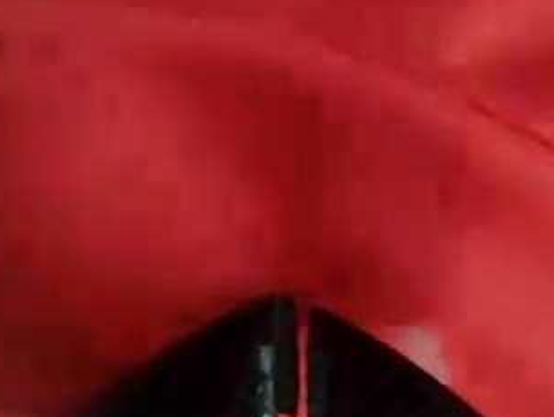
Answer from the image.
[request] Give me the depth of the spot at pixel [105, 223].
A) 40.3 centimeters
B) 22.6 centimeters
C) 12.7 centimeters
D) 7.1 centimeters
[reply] C) 12.7 centimeters
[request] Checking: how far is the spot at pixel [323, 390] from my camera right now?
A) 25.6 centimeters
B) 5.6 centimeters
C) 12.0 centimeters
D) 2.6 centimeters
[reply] C) 12.0 centimeters
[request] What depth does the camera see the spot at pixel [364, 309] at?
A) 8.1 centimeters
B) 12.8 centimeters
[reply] B) 12.8 centimeters
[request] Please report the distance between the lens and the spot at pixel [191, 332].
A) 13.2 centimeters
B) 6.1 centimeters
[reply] A) 13.2 centimeters
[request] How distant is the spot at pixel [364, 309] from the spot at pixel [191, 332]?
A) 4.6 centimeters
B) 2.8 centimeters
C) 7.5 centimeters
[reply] B) 2.8 centimeters
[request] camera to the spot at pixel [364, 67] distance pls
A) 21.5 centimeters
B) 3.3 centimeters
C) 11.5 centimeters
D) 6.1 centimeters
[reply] C) 11.5 centimeters
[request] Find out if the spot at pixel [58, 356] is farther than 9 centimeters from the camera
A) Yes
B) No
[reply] A) Yes
